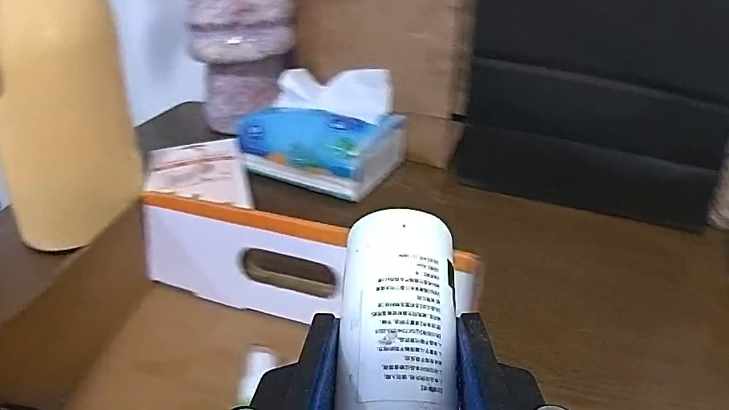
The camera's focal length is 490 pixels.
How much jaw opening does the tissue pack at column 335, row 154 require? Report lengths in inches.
Looks like 2.9 inches.
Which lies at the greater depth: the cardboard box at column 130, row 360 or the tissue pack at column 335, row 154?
Farther: the tissue pack
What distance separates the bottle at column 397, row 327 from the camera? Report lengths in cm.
The depth is 10.5 centimetres.
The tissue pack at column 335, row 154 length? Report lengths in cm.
Somewhere around 16.1 centimetres.
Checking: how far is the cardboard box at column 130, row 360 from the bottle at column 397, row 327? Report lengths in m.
About 0.242 metres.
